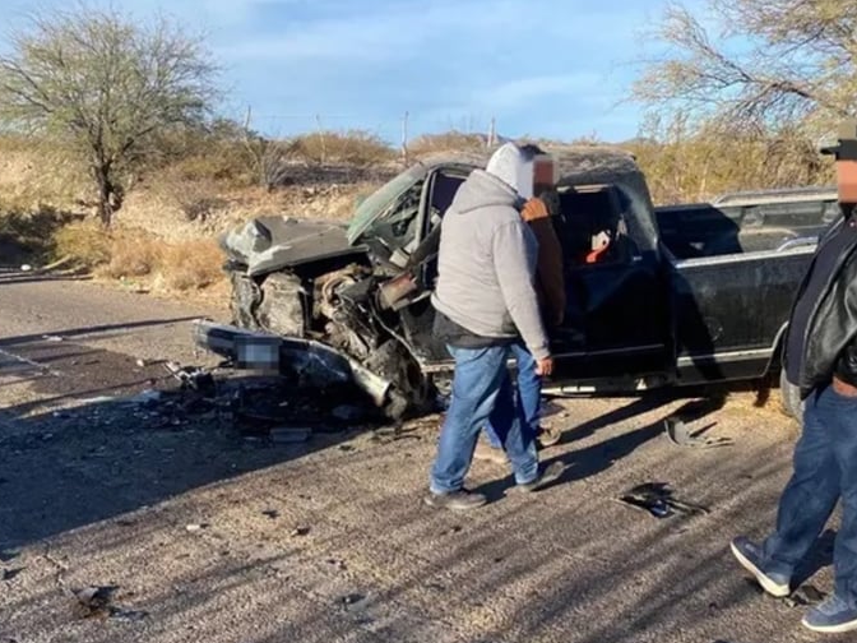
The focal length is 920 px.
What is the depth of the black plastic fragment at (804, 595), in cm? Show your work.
Opposite edges: (789, 606), (823, 590)
True span: about 15.3 cm
Apparent span = sqrt((823 - 789)^2 + (606 - 590)^2) = 38 px
Distance from the camera = focal length * true span / apparent span = 920 * 15.3 / 38 = 370.4 cm
